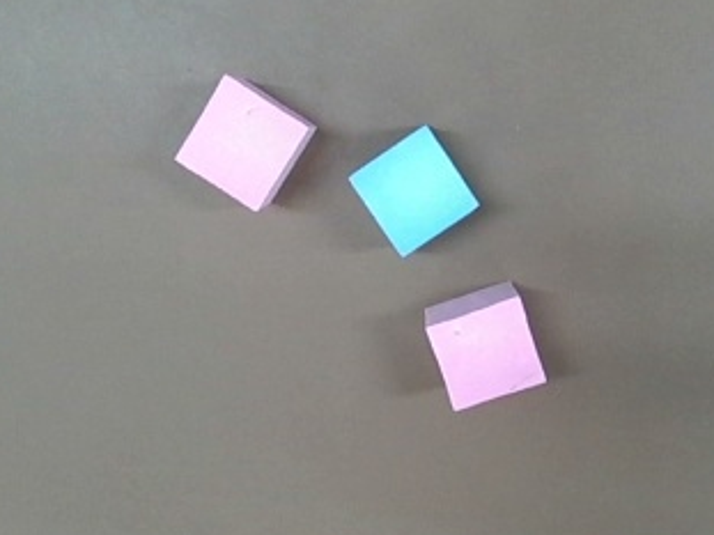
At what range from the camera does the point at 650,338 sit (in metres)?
0.617

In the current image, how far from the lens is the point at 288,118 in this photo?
1.815 feet

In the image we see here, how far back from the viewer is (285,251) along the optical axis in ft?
2.048

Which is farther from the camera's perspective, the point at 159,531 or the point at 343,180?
the point at 159,531

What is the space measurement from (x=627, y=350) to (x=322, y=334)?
0.711ft

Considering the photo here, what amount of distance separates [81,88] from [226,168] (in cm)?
13.2

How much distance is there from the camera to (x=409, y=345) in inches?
24.78

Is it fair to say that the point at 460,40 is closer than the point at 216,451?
Yes

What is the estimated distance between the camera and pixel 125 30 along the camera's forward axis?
0.607m

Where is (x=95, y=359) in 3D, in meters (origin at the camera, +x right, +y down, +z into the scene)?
(-0.185, 0.065, 0.645)

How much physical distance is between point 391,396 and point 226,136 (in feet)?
0.712

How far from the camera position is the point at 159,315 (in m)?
0.637

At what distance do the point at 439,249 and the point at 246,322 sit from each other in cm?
14.5

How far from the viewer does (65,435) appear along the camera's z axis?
2.151 ft

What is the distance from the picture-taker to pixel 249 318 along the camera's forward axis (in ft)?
2.078

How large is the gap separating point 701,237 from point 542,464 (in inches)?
7.78

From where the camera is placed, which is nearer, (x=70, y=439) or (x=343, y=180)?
(x=343, y=180)

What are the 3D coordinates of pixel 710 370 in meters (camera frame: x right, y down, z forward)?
(0.253, 0.074, 0.618)

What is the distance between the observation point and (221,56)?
0.605 m

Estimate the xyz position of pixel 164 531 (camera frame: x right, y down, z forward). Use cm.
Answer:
(-14.1, 19.5, 66.3)

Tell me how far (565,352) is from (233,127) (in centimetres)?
27.6
